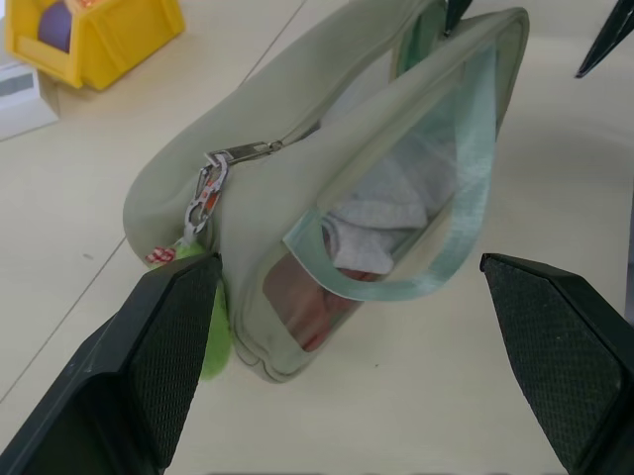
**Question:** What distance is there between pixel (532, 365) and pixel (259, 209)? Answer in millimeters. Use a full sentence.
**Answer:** The distance separating pixel (532, 365) and pixel (259, 209) is roughly 98 millimeters.

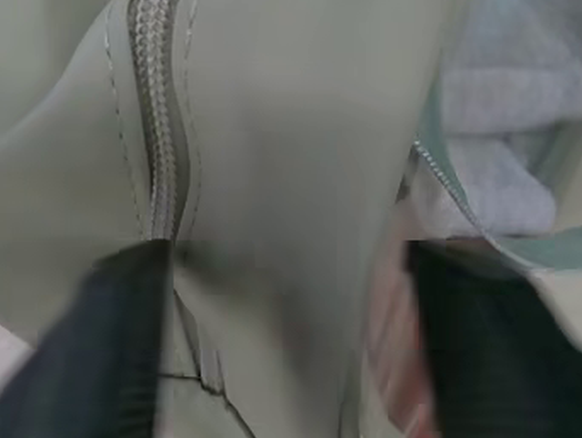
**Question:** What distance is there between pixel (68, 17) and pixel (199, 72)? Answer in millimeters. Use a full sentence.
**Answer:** The distance separating pixel (68, 17) and pixel (199, 72) is roughly 34 millimeters.

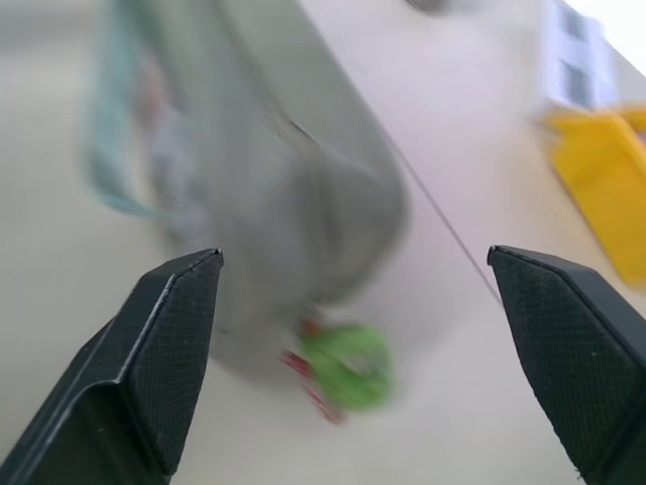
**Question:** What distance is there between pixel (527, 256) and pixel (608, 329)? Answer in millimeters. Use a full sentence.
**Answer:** The distance separating pixel (527, 256) and pixel (608, 329) is roughly 29 millimeters.

